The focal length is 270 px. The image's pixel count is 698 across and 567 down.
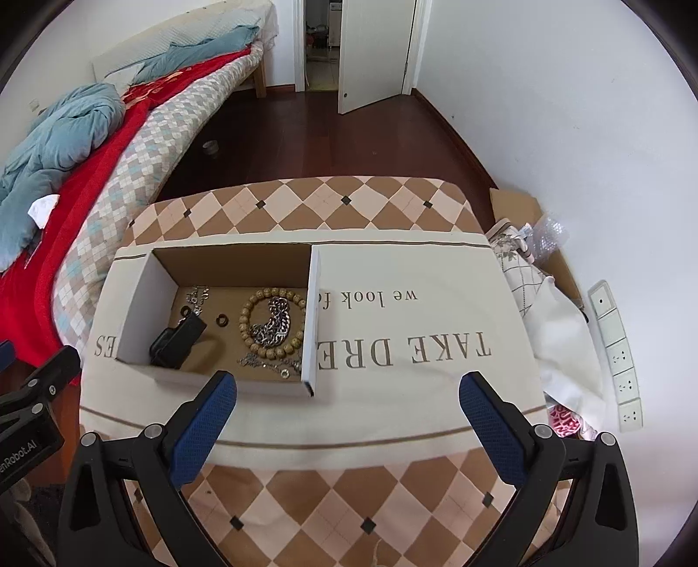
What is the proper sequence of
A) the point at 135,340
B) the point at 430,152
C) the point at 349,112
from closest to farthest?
the point at 135,340, the point at 430,152, the point at 349,112

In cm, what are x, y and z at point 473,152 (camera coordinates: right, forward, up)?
(66.8, 116.0, 76.2)

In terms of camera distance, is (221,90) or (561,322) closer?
(561,322)

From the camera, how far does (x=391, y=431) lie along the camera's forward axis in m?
0.223

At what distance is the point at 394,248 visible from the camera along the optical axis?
12.78 inches

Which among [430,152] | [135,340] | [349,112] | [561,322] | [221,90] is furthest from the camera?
[349,112]

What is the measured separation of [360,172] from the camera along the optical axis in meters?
1.116

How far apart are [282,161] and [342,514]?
4.294 ft

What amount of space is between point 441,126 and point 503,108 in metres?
0.688

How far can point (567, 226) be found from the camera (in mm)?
642

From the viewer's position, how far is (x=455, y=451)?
0.213 meters

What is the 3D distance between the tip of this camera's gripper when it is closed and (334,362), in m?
0.128

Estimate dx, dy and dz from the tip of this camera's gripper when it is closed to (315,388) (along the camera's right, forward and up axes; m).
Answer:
(-0.030, 0.102, -0.046)

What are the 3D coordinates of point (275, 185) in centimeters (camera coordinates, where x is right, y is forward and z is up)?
(-10.8, 37.4, 16.9)

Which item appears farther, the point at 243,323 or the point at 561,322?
the point at 561,322

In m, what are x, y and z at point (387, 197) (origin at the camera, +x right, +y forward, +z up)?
(0.058, 0.369, 0.144)

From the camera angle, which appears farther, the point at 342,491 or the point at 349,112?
the point at 349,112

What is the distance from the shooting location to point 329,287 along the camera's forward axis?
294 millimetres

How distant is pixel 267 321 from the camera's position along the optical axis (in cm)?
26.8

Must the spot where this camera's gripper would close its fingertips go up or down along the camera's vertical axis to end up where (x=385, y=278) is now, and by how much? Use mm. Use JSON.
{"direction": "up", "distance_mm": 57}

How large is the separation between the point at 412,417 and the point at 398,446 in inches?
1.22

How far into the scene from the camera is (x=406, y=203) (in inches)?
14.45

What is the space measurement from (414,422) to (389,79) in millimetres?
2160

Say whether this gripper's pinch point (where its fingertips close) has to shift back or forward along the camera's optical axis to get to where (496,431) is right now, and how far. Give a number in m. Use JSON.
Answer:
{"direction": "back", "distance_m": 0.055}

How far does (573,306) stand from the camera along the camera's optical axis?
58.1 centimetres

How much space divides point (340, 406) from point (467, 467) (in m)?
0.143

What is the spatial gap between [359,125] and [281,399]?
62.35 inches
